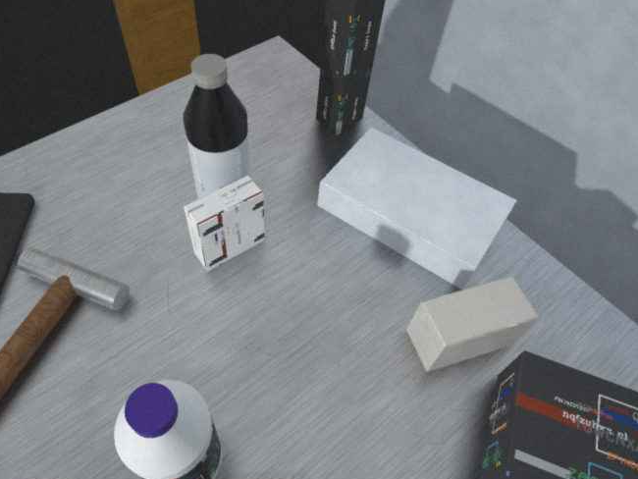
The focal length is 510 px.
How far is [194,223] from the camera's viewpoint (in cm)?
46.1

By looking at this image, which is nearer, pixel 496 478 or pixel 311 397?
pixel 496 478

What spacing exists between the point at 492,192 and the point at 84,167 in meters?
0.467

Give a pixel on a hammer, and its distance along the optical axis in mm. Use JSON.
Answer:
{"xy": [6, 366], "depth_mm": 427}

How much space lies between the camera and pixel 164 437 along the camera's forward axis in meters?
0.310

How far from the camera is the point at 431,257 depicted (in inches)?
20.73

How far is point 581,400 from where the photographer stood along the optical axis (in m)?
0.412

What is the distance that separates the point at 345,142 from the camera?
2.110 ft

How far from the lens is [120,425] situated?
0.327 metres

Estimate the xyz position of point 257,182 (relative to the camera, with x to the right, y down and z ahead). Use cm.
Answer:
(-7.3, -6.8, 59.6)

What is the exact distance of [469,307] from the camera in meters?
0.452

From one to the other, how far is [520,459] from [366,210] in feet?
0.871

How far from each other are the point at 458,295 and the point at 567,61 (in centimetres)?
38.8

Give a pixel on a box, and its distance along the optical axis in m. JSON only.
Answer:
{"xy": [415, 205], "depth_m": 0.538}

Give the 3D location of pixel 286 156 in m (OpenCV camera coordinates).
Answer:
(-0.041, -0.102, 0.622)

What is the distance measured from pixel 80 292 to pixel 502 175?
65.3 centimetres

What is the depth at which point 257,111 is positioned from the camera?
2.180ft

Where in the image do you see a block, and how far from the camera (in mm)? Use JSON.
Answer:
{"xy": [470, 323], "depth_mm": 443}

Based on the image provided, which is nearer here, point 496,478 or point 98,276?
point 496,478
